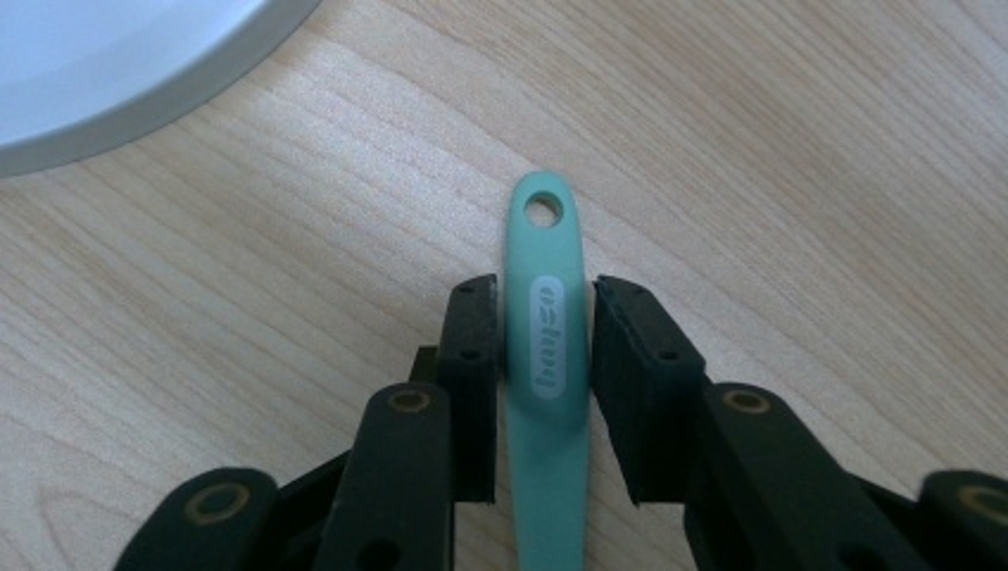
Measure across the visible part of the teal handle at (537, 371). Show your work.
Real size ≈ 1.3 cm
Endpoints: (508, 372), (584, 370)
Size in pixels = √((584 − 508)² + (372 − 370)²) = 76 px
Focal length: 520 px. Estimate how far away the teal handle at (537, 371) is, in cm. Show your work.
Distance from the camera = focal length × real size ÷ size in pixels = 520 × 1.3 ÷ 76 = 8.9 cm
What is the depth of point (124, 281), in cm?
10.9
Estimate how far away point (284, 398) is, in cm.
10.9
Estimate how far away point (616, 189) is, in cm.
11.5
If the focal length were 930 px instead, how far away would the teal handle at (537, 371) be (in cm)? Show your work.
Distance from the camera = focal length × real size ÷ size in pixels = 930 × 1.3 ÷ 76 = 15.9 cm
